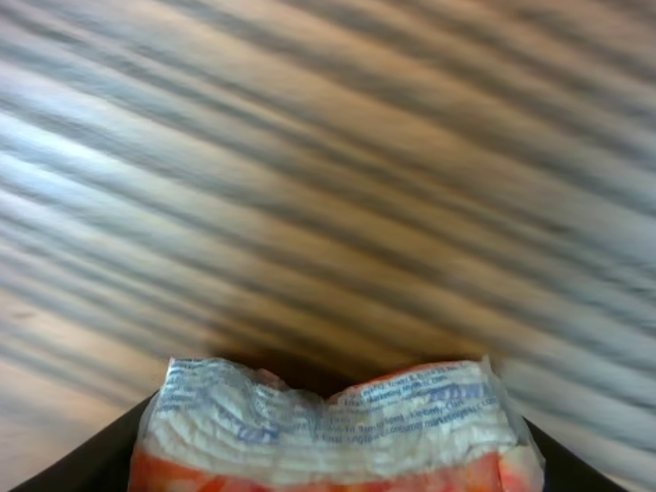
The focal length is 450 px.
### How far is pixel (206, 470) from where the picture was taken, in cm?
6.8 cm

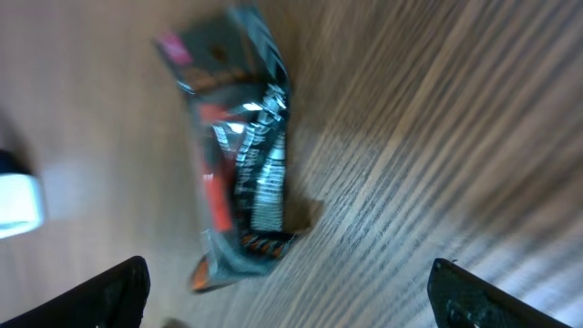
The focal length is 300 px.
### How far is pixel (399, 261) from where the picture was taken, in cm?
12.6 cm

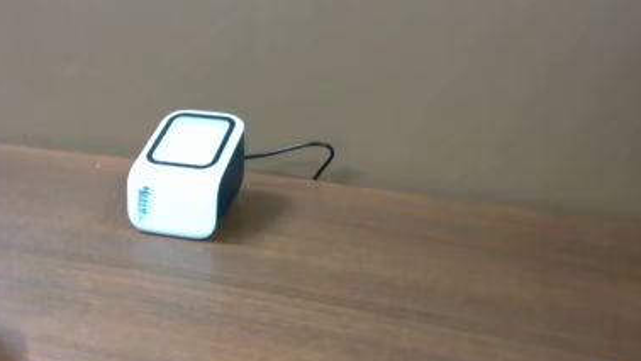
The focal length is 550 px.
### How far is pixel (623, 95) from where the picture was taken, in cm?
56.8 cm

